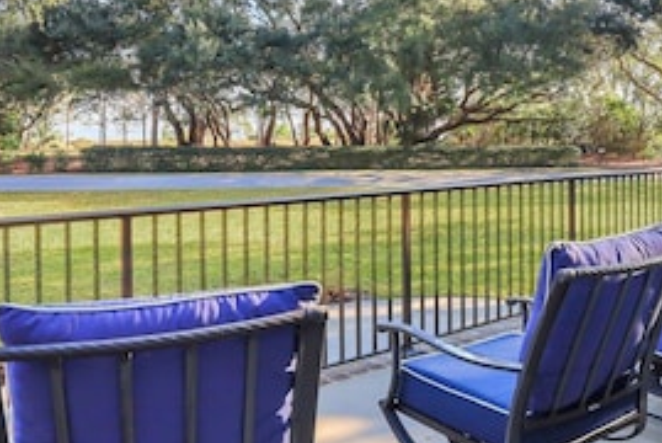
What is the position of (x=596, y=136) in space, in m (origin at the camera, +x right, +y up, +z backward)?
(8.26, 2.63, -21.38)

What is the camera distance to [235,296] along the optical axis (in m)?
1.84

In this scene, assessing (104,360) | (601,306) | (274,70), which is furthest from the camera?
(274,70)

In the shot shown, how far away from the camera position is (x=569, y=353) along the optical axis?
2092mm

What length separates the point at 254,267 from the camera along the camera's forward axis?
8.16m

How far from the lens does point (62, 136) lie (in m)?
24.1

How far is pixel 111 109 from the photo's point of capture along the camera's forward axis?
973 inches

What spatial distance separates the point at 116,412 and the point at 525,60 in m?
18.1

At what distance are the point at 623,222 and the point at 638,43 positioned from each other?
12.4 metres

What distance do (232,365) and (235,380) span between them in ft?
0.14

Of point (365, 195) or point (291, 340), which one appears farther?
point (365, 195)

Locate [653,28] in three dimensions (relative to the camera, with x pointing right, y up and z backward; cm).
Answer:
(847, 505, -1757)

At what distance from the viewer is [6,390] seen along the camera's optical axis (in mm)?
1725

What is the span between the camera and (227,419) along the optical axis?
1766 mm

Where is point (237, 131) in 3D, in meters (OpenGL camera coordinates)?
(-3.15, 3.23, -25.67)

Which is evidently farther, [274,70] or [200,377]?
[274,70]

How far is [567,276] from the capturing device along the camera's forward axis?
192cm

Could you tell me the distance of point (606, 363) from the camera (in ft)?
7.33

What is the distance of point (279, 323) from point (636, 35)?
18.8 metres

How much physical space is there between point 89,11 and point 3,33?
233 centimetres

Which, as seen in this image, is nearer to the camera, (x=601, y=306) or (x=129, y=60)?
(x=601, y=306)

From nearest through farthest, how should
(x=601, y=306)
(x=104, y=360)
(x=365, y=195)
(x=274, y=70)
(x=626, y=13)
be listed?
1. (x=104, y=360)
2. (x=601, y=306)
3. (x=365, y=195)
4. (x=626, y=13)
5. (x=274, y=70)

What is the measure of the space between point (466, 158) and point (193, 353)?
63.1 feet
